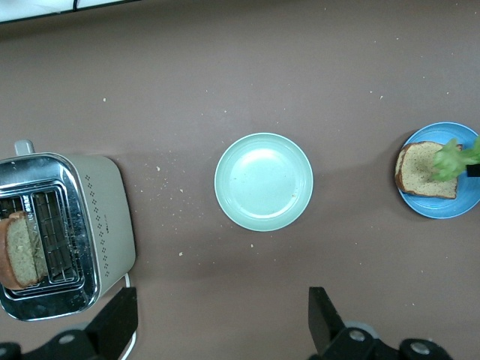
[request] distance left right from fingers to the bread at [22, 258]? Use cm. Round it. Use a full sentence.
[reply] For the fingers to line up with the bread at [22, 258], the hand should shift 29 centimeters to the left.
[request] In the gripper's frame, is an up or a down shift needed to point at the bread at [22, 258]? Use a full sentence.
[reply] To aim directly at the bread at [22, 258], the end effector must shift, in its own frame, down.
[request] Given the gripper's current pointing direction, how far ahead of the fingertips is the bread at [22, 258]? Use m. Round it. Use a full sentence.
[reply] The approach-axis offset between the TCP and the bread at [22, 258] is 0.23 meters.
